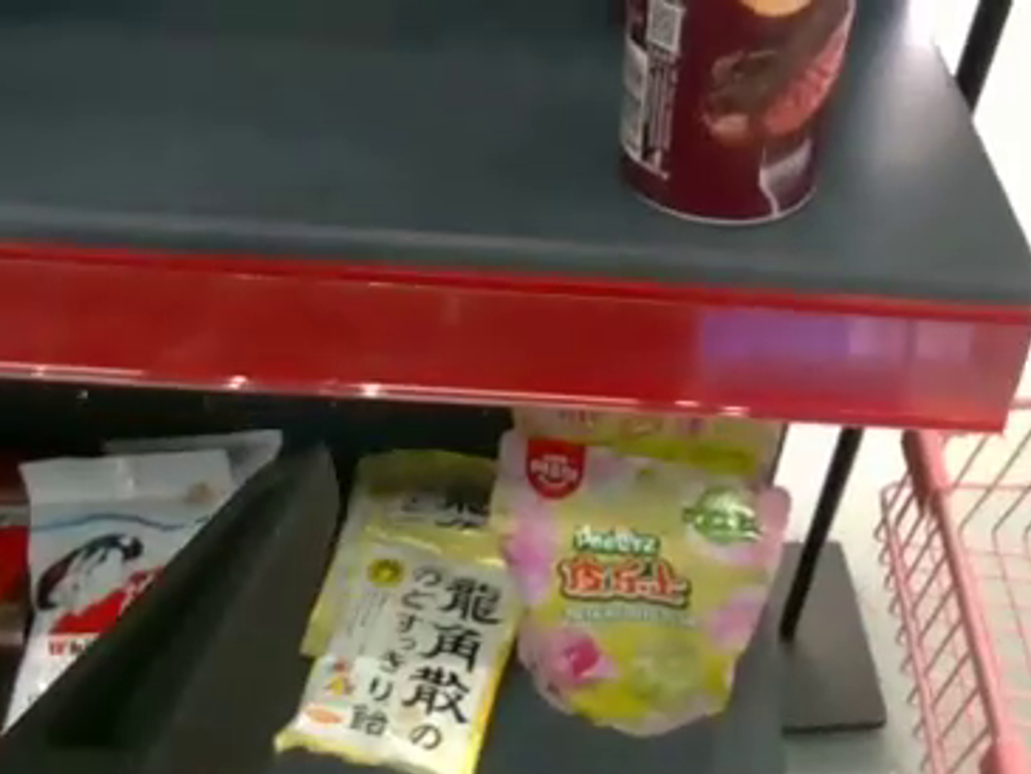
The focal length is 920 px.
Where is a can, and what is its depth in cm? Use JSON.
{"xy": [735, 60], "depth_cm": 25.6}
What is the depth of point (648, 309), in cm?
28.1
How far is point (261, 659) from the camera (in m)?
0.10
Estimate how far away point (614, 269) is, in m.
0.28
